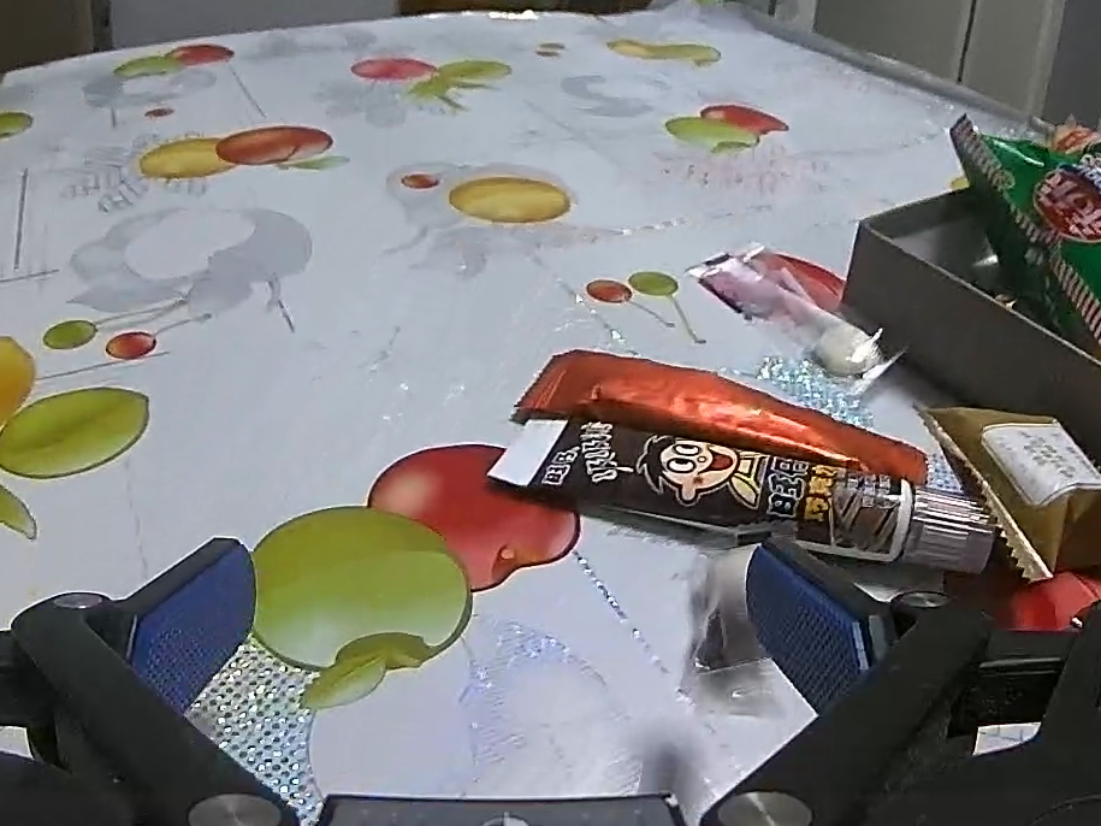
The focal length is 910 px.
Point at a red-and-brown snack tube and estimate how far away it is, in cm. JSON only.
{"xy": [615, 388], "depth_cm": 26.3}
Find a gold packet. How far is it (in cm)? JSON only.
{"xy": [1057, 508], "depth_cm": 19.5}
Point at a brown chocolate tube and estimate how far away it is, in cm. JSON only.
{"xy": [595, 465], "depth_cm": 23.5}
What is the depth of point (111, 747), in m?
0.067
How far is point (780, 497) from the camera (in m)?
0.217
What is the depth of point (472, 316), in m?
0.317
